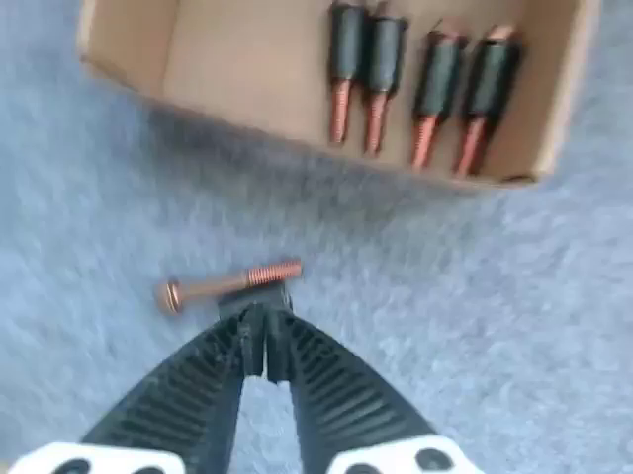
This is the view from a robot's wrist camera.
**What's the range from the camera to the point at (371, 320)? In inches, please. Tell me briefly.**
Roughly 9.3 in.

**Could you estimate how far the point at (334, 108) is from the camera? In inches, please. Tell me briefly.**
Roughly 9.0 in.

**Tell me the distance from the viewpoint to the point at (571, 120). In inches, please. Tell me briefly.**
The depth is 8.5 in.

